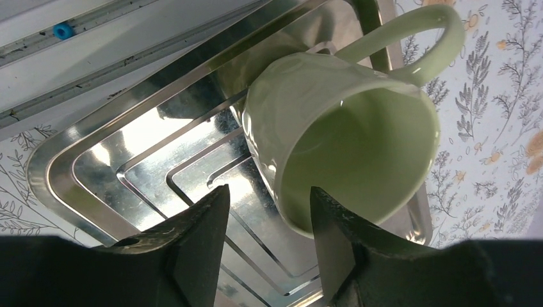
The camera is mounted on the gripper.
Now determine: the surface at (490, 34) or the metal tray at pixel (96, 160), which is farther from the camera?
surface at (490, 34)
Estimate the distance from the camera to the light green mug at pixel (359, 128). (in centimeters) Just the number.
18.9
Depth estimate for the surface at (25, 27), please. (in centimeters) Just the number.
14.7
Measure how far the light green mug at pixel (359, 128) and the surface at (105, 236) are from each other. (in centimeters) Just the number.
20.4
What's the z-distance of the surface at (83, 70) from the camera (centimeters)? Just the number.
16.5
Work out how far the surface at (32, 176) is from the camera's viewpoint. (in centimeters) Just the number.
16.6
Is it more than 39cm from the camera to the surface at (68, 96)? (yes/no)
no
